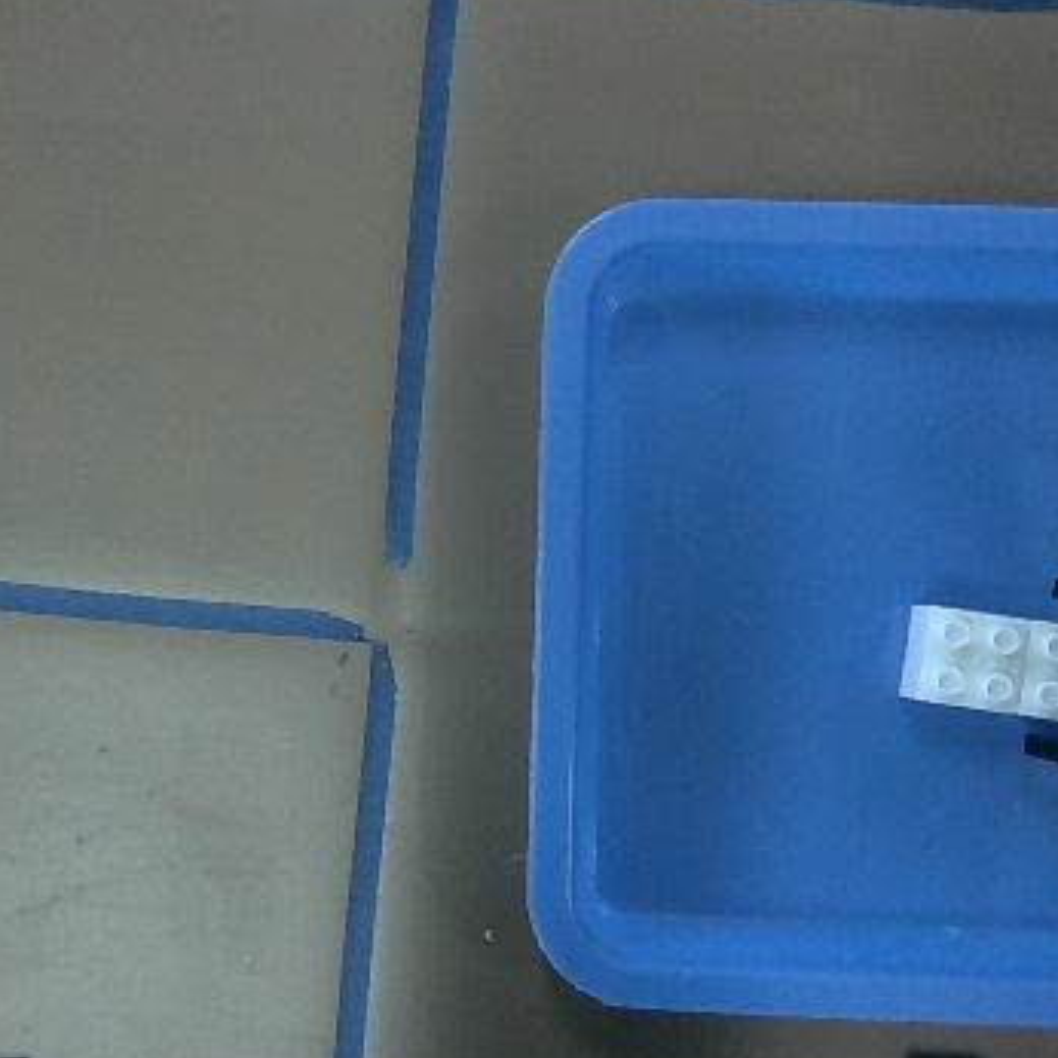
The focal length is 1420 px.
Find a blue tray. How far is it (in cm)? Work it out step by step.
Pixel: (830, 417)
Edges: (930, 1020), (950, 210)
Size in the image = √((950 - 930)² + (1020 - 210)²) = 810 px
Real size ≈ 26.3 cm
Distance = focal length · real size / size in the image = 1420 · 26.3 / 810 = 46.1 cm
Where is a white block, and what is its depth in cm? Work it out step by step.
Pixel: (973, 662)
Edges: (1007, 711), (1021, 617)
Size in the image = √((1021 - 1007)² + (711 - 617)²) = 95 px
Real size ≈ 3.1 cm
Distance = focal length · real size / size in the image = 1420 · 3.1 / 95 = 46.3 cm
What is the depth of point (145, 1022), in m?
0.499
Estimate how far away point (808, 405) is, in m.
0.495
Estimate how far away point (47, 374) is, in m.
0.508
